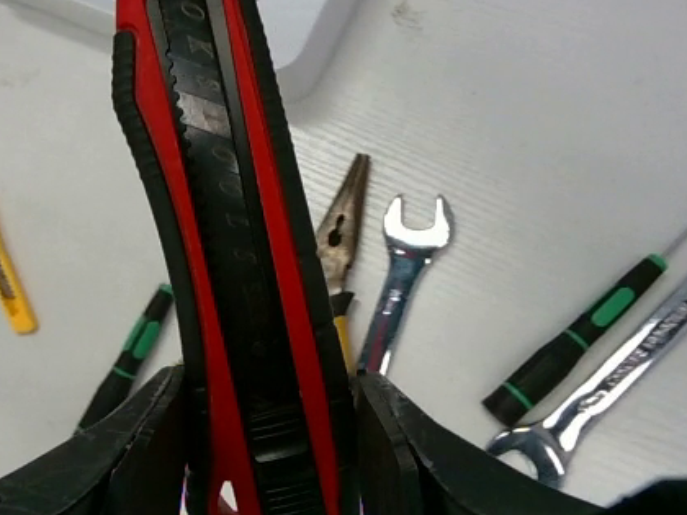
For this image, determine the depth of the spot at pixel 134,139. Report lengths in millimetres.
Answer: ~123 millimetres
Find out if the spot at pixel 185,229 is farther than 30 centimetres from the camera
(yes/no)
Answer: No
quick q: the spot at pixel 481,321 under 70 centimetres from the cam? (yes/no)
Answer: Yes
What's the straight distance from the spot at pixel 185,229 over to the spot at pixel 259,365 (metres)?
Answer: ~0.030 metres
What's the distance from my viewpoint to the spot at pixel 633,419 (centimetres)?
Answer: ~28.3 centimetres
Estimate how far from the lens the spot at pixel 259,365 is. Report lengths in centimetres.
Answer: ~12.7 centimetres
